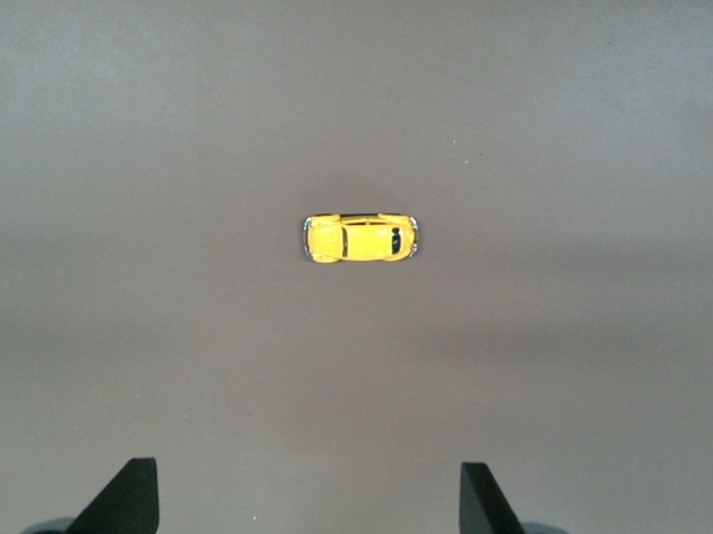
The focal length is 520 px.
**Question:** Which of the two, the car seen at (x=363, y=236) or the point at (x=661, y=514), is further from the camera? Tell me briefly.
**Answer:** The point at (x=661, y=514) is more distant.

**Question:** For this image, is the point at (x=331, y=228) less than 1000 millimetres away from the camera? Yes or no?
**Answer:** yes

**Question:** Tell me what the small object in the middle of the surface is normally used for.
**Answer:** It is a toy normally used for play or for display in a collection.

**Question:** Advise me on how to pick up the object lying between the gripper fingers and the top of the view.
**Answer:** Grip it gently across its narrow sides.

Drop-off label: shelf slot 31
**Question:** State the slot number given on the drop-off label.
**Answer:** The drop-off label gives slot 31.

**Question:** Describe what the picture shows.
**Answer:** A small yellow toy car sits on a plain grey-brown surface, with two dark gripper fingers visible at the bottom edge.

